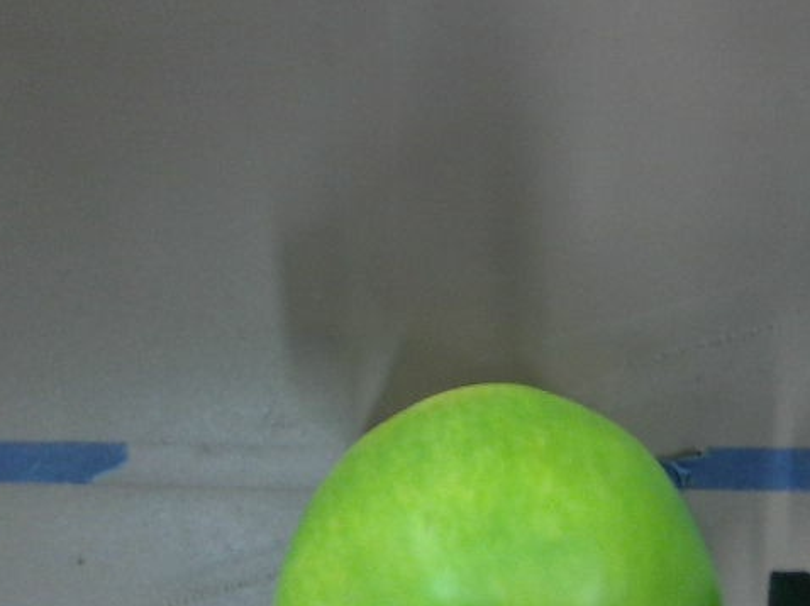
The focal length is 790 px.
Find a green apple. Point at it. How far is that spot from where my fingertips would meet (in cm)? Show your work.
Where the fingertips would meet: at (522, 593), depth ≈ 16.0 cm
Green apple: at (497, 559), depth ≈ 12.2 cm
Forward = object depth - fingertip depth = 12.2 - 16.0 = -3.8 cm
Right of the fingertips ≈ -0.7 cm
Down from the fingertips ≈ -1.9 cm
Straight-line distance = sqrt(forward^2 + right^2 + down^2) = sqrt((-3.8)^2 + (-0.7)^2 + (-1.9)^2) = 4.3 cm
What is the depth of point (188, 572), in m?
0.180
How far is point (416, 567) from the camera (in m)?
0.123
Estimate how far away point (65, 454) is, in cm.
17.5
